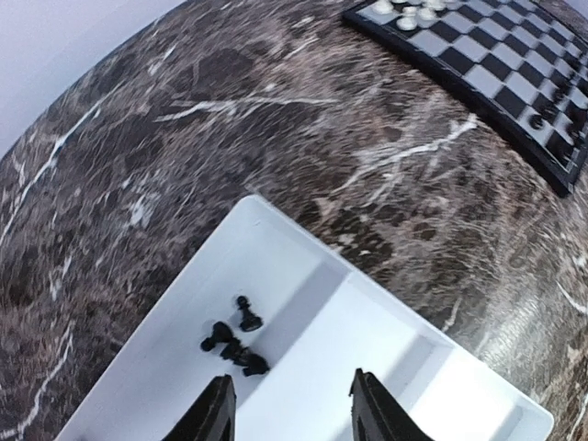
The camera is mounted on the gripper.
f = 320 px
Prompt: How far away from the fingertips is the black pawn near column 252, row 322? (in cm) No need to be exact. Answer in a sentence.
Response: The gap between the jaw tips and the black pawn near column 252, row 322 is about 11 centimetres.

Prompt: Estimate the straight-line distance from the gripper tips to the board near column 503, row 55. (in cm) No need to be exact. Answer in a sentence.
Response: Measured from the fingertips, the board is 35 centimetres away.

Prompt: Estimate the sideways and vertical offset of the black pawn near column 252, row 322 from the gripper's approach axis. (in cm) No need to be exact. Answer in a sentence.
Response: The alignment correction needed for the black pawn near column 252, row 322 in the end effector's frame is 3 centimetres left and 5 centimetres down.

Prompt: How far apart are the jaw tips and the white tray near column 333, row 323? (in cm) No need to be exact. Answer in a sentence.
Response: The white tray is located 11 centimetres from the end effector's fingertips.

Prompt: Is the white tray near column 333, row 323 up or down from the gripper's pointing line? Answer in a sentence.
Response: In the end effector's frame, pointing straight at the white tray near column 333, row 323 requires the gripper to move down.

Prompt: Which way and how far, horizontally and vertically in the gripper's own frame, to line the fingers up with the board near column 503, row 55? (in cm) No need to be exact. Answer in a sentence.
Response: The in-plane displacement from the gripper axis to the board near column 503, row 55 amounts to 22 centimetres right and 15 centimetres up.

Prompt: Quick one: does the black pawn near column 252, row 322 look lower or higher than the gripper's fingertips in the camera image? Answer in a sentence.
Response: The black pawn near column 252, row 322 is higher in the camera image.

